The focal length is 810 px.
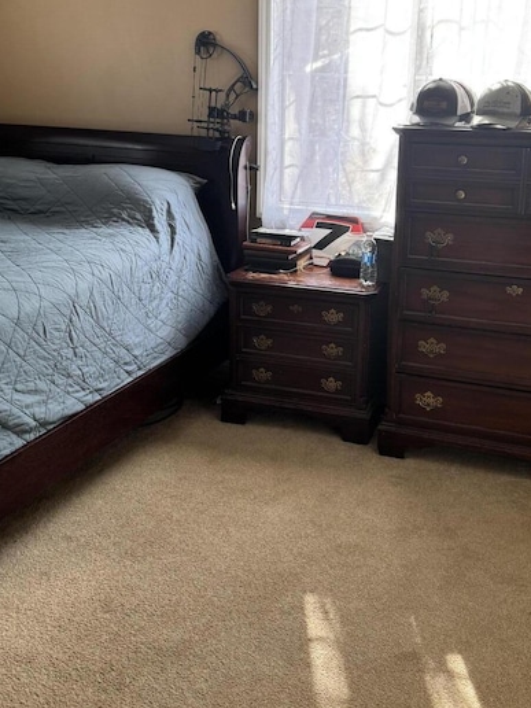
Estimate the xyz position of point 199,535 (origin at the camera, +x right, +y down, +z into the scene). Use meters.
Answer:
(-0.20, 0.56, 2.59)

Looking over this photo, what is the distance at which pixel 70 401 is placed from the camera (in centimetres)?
262

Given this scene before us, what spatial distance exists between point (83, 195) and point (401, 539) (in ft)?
6.11

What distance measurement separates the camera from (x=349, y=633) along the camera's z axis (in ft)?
7.06

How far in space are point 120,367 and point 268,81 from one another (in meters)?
1.47

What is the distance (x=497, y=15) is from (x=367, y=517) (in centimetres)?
197

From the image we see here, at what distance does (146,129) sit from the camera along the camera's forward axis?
3.81 m

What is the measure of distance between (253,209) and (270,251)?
565 mm

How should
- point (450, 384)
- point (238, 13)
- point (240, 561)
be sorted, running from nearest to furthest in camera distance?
1. point (240, 561)
2. point (450, 384)
3. point (238, 13)

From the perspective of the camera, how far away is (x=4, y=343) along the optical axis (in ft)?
7.73

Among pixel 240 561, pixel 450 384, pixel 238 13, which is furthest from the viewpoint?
pixel 238 13

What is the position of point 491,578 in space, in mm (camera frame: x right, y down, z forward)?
(654, 643, 2361)

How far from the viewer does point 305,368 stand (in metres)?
3.21

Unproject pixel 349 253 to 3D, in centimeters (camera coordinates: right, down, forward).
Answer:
(34, -41, 326)

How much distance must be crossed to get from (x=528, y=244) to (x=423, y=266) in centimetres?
38

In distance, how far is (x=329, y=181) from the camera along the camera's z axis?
11.4 feet

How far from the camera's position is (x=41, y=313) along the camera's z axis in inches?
99.1

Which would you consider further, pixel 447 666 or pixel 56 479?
pixel 56 479

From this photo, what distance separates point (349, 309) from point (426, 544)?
943 millimetres

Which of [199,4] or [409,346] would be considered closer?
[409,346]

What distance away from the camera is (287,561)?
2.46m

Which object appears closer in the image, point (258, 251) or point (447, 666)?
point (447, 666)

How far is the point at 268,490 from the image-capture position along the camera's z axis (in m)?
2.85
